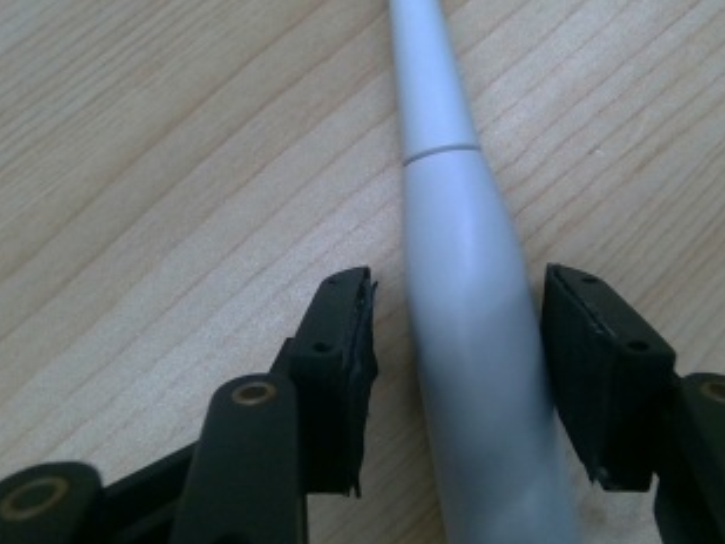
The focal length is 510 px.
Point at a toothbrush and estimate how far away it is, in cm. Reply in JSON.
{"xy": [507, 507], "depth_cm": 8.1}
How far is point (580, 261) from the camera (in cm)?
11.2
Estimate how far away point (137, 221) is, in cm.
11.5
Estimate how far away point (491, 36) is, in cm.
11.5
